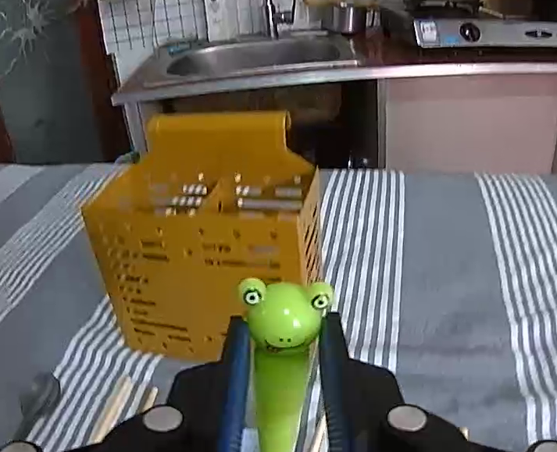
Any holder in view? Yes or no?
Yes
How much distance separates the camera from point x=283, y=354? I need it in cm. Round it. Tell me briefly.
The camera is 12 centimetres from point x=283, y=354.
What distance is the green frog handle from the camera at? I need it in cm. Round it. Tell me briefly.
That's 12 centimetres.
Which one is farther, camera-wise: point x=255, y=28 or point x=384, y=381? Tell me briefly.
The farther one is point x=255, y=28.
